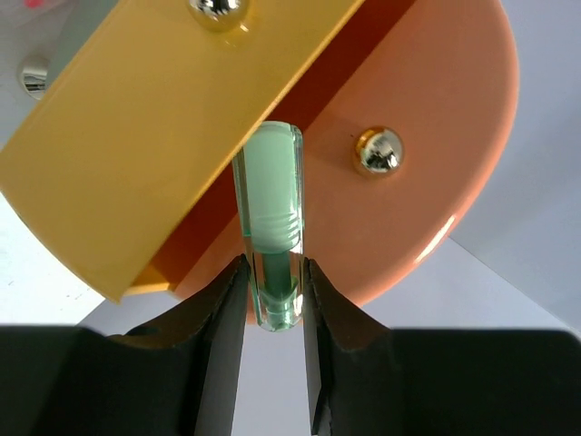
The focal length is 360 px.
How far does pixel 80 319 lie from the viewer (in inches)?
18.37

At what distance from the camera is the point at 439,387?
0.100 ft

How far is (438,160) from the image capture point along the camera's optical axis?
157mm

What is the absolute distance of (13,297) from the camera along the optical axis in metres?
0.34

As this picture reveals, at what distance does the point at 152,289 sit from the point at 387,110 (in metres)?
0.13

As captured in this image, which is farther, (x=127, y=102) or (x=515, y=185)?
(x=515, y=185)

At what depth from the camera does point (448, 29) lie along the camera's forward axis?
0.16m

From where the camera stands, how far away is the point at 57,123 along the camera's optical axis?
137mm

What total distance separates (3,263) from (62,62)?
18.9 cm

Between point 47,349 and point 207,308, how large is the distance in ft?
0.19

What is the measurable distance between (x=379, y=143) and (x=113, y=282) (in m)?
0.12

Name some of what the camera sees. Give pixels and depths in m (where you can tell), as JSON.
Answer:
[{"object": "clear green pen", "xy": [270, 227]}, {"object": "yellow panel", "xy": [155, 137], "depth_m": 0.129}]

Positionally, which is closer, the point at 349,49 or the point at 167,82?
the point at 167,82

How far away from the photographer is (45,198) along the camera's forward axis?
136 millimetres

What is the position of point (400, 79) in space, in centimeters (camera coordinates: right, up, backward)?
(5.0, 6.6, -16.2)

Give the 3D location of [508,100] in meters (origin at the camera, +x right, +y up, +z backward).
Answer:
(0.097, 0.055, -0.156)

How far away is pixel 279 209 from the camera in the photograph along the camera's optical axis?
13.3 cm

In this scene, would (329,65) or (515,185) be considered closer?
(329,65)
